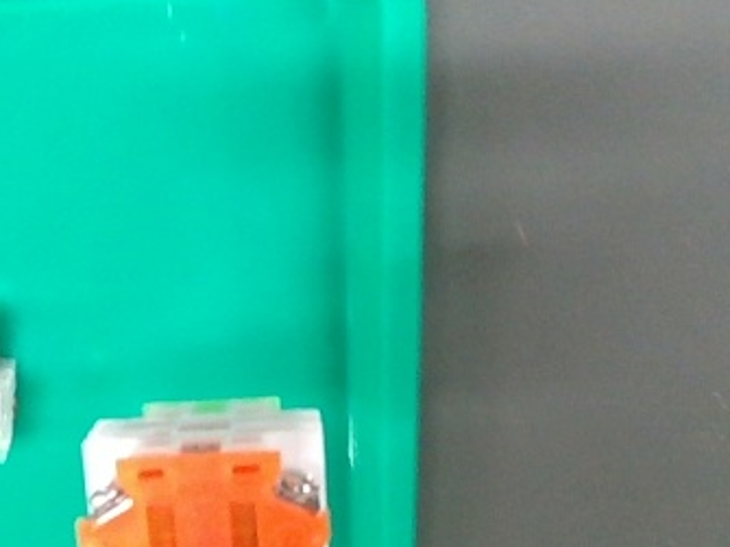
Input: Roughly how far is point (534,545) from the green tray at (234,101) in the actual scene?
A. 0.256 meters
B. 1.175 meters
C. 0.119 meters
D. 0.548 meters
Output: A. 0.256 meters
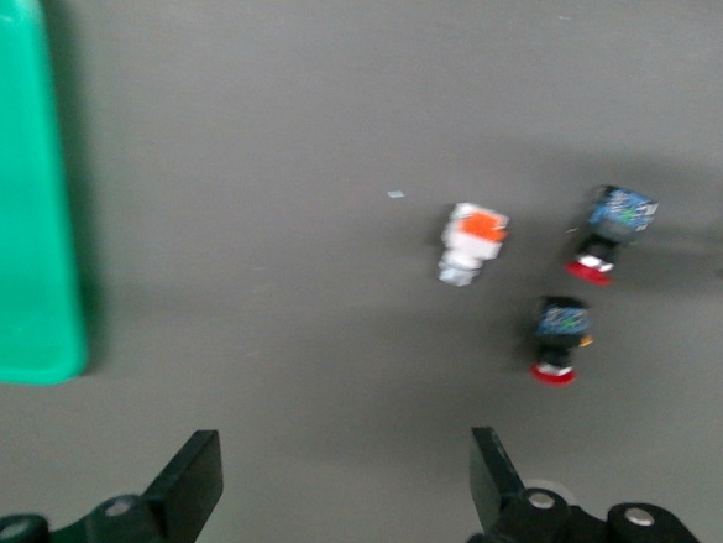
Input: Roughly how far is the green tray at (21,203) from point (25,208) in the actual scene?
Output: 0.004 meters
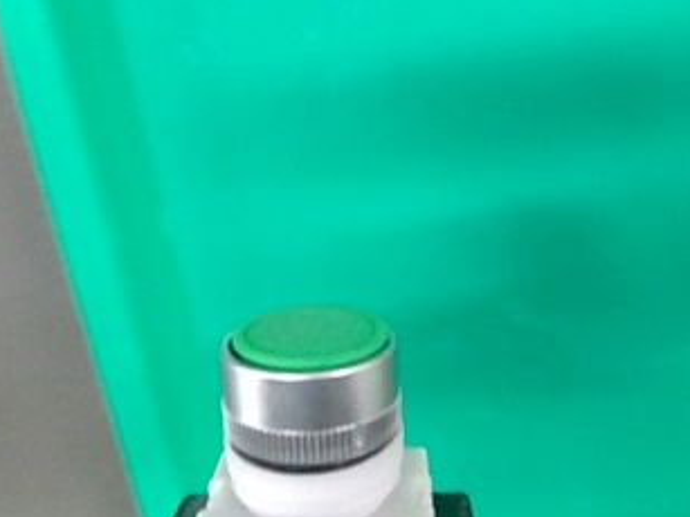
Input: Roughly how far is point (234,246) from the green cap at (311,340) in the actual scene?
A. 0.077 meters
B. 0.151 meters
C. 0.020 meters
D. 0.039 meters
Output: B. 0.151 meters
